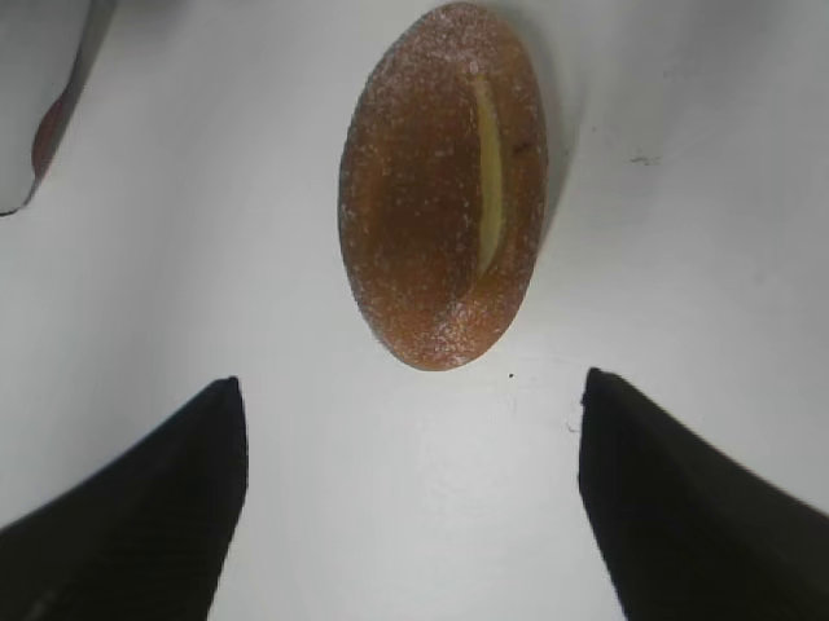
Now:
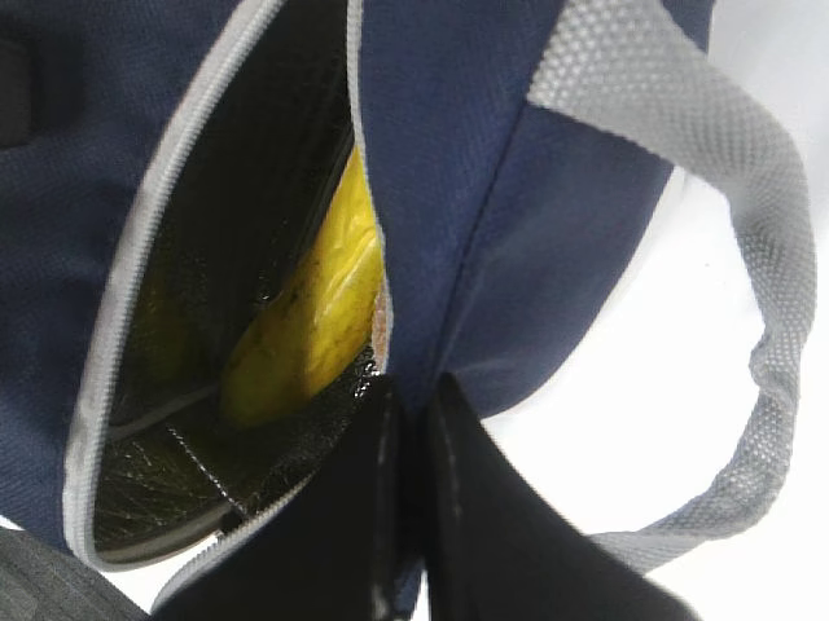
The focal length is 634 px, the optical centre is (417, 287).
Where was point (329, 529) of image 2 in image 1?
on the gripper
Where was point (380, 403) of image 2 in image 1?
on the gripper
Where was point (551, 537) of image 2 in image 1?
on the gripper
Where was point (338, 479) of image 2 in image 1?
on the gripper
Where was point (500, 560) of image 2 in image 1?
on the gripper
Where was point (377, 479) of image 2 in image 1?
on the gripper
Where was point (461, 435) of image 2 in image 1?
on the gripper
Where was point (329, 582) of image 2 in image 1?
on the gripper
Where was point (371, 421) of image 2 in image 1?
on the gripper
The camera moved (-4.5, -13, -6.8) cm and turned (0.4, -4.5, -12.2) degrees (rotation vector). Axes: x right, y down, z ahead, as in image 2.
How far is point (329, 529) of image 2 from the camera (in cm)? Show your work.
Same point in image 1: it moves with the camera, so can't triangulate
Estimated depth ≈ 7.2 cm
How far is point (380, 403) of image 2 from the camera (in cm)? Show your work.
Same point in image 1: it moves with the camera, so can't triangulate
Estimated depth ≈ 10.4 cm
